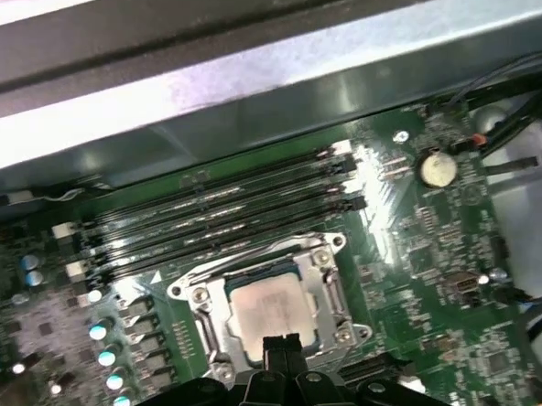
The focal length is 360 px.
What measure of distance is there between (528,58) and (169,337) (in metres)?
0.228

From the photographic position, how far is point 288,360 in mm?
131

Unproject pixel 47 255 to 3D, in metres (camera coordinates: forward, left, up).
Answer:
(0.193, 0.122, -0.029)

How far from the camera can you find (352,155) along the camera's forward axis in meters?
0.190

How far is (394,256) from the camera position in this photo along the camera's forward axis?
0.211 m

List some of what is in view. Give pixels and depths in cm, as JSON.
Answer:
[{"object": "cpu cover", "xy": [329, 287], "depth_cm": 20.2}]

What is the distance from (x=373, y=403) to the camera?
98 mm

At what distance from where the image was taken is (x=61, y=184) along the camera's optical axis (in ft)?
0.539

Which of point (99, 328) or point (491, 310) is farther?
point (491, 310)

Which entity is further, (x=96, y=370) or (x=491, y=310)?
(x=491, y=310)

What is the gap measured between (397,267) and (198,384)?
5.68 inches

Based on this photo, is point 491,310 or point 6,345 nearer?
point 6,345

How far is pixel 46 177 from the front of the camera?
0.451ft

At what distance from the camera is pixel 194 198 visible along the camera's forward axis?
198 millimetres

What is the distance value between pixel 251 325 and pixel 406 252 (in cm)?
9.8

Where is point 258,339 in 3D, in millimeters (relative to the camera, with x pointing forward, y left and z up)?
(196, 7, -75)

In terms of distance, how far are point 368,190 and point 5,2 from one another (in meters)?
0.228

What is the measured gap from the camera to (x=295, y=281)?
197 mm
